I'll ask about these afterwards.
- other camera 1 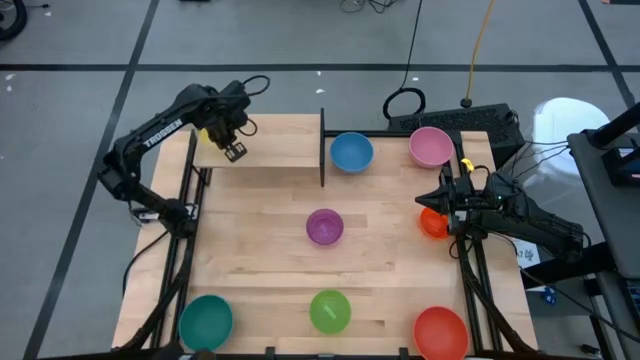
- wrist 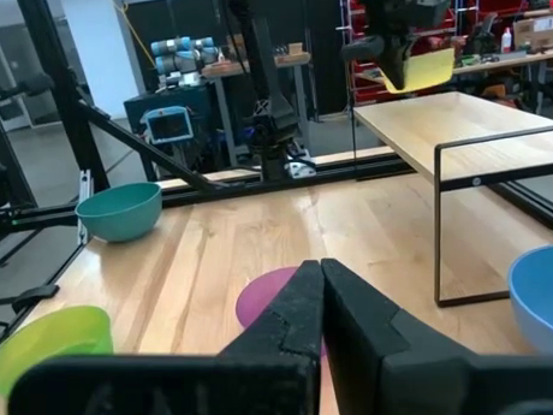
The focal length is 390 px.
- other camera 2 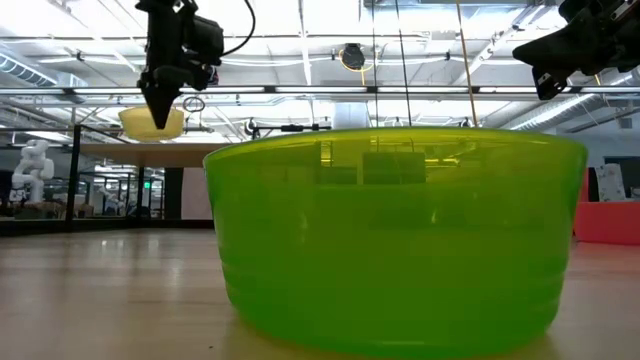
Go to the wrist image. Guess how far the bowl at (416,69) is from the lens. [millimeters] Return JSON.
{"answer_mm": 580}
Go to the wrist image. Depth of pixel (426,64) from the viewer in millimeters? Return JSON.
{"answer_mm": 580}
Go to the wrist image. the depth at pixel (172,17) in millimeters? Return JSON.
{"answer_mm": 3482}
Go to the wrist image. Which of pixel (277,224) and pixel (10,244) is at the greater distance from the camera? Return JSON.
{"answer": "pixel (10,244)"}
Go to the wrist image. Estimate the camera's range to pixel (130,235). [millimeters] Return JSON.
{"answer_mm": 662}
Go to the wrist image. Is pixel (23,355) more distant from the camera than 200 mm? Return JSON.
{"answer": true}
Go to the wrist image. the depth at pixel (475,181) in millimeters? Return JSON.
{"answer_mm": 355}
